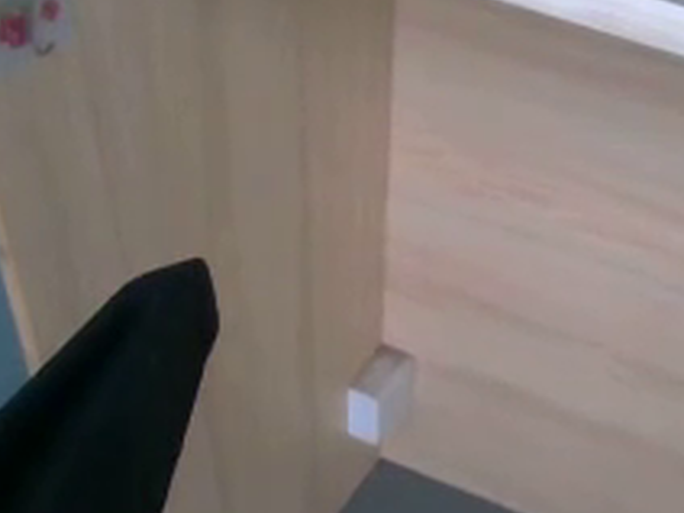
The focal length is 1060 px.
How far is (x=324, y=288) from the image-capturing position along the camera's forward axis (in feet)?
3.49

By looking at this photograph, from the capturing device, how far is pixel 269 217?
909 mm

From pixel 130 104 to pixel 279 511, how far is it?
61.0 centimetres

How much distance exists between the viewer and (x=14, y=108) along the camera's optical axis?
1.920ft

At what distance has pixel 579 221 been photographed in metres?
1.03

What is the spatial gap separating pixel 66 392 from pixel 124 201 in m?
0.61

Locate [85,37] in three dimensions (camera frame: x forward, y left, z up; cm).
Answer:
(62.3, 13.2, 11.6)

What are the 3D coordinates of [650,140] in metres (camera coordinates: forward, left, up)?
(0.937, -0.277, 0.105)

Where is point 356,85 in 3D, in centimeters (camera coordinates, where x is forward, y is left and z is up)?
(97.3, -1.8, 14.9)

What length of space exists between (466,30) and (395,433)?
57.0 cm

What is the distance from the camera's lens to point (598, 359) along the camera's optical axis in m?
1.12

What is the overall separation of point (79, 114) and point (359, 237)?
48.9cm

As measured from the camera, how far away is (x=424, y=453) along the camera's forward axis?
4.438ft

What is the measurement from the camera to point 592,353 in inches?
44.07

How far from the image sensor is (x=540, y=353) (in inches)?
45.46

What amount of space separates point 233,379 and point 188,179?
0.24m

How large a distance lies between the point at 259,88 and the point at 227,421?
308 millimetres

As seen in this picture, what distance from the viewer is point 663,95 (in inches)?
35.72
